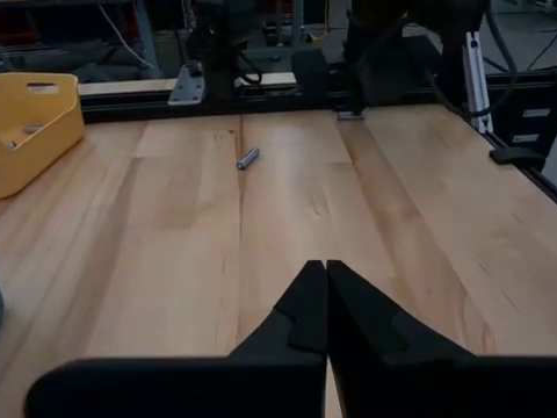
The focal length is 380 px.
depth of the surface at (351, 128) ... 0.54 metres
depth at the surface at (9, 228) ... 0.38 metres
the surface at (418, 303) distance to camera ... 0.29 metres
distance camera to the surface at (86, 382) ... 0.04 metres
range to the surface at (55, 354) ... 0.27 metres
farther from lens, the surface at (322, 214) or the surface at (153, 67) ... the surface at (153, 67)
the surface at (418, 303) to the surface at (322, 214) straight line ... 0.13 metres
